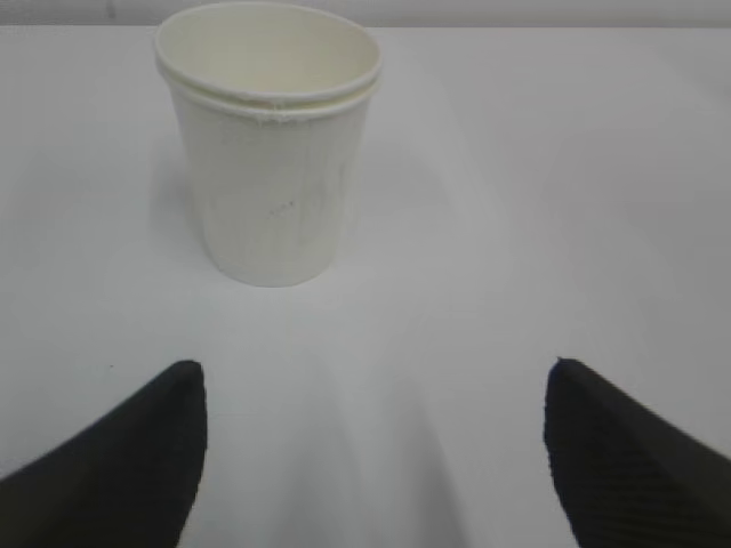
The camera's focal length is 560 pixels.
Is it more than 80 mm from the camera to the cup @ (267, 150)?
Yes
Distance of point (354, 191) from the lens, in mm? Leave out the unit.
268
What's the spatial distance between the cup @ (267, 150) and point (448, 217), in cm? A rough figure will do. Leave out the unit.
11
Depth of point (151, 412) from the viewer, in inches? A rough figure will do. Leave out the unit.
4
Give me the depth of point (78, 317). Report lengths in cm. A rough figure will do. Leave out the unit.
19
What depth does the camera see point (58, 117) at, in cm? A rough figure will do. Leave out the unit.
29
